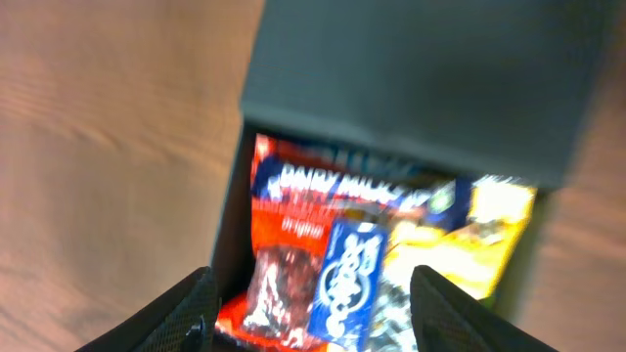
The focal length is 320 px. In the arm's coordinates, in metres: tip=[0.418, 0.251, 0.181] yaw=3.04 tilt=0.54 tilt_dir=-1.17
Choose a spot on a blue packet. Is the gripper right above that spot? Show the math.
Blue packet: at (357, 241)
Going straight down, the gripper lands at: (359, 235)
Gap right in the picture ~ -0.001 m
Gap up in the picture ~ -0.003 m
Picture right, in the arm's axes = (cos(yaw), sin(yaw)) = (cos(3.04), sin(3.04)) = (-0.995, 0.101)
Picture up, in the arm's axes = (-sin(yaw), cos(yaw)) = (-0.101, -0.995)
Move = gap right * picture right + gap up * picture up = -0.001 * (-0.995, 0.101) + (-0.003) * (-0.101, -0.995) = (0.001, 0.003) m
New position = tip + move = (0.418, 0.251) + (0.001, 0.003) = (0.419, 0.254) m
Length of the move = sqrt(0.001**2 + 0.003**2) = 0.003 m
Lined up (within 0.02 m)? 0.003 < 0.02, so yes
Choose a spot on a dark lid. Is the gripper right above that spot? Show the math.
Dark lid: at (446, 82)
Going straight down, the gripper lands at: (359, 235)
Gap right in the picture ~ 0.052 m
Gap up in the picture ~ 0.092 m
Picture right, in the arm's axes = (cos(yaw), sin(yaw)) = (cos(3.04), sin(3.04)) = (-0.995, 0.101)
Picture up, in the arm's axes = (-sin(yaw), cos(yaw)) = (-0.101, -0.995)
Move = gap right * picture right + gap up * picture up = 0.052 * (-0.995, 0.101) + 0.092 * (-0.101, -0.995) = (-0.061, -0.086) m
New position = tip + move = (0.418, 0.251) + (-0.061, -0.086) = (0.357, 0.165) m
Length of the move = sqrt((-0.061)**2 + (-0.086)**2) = 0.105 m
Lined up (within 0.02 m)? 0.105 >= 0.02, so no
